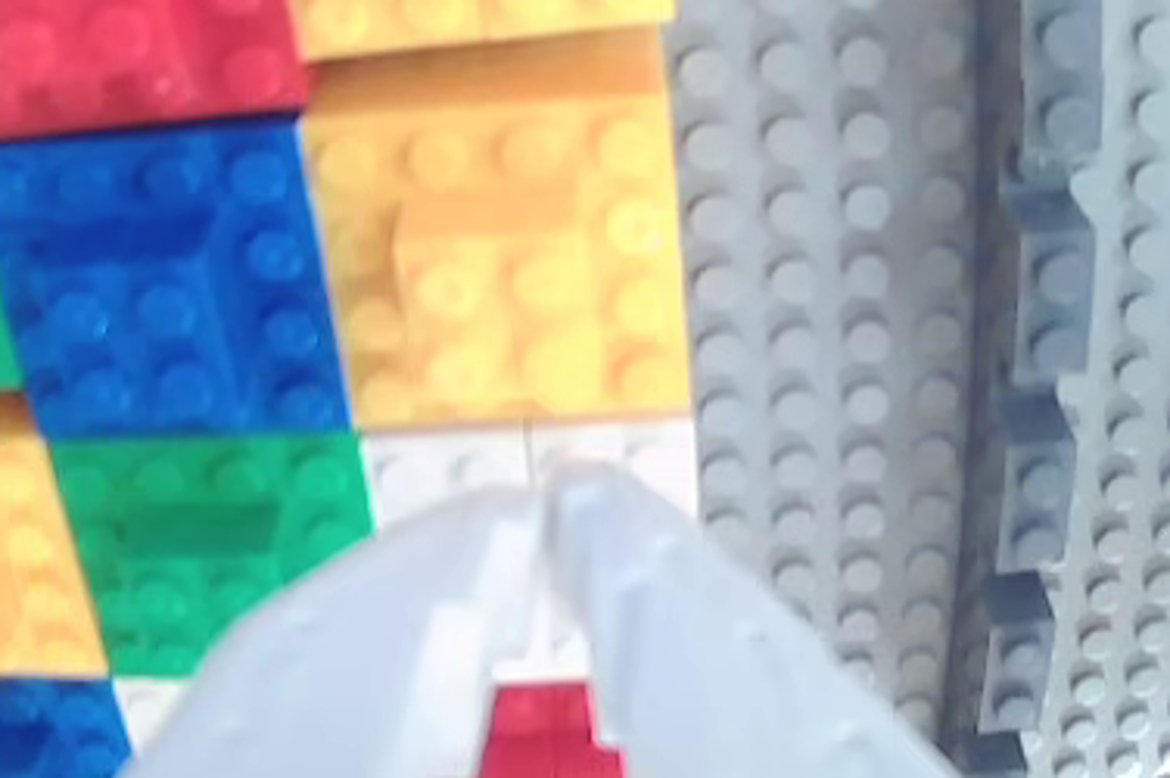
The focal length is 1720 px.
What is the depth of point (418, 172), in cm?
14.7
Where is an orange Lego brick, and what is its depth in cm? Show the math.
Location: (499, 219)
Opposite edges: (326, 245), (677, 219)
Apparent span = √((677 - 326)² + (245 - 219)²) = 352 px
True span ≈ 3.1 cm
Distance = focal length · true span / apparent span = 1720 · 3.1 / 352 = 15.1 cm
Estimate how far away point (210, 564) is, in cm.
15.7
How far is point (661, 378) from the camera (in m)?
0.15
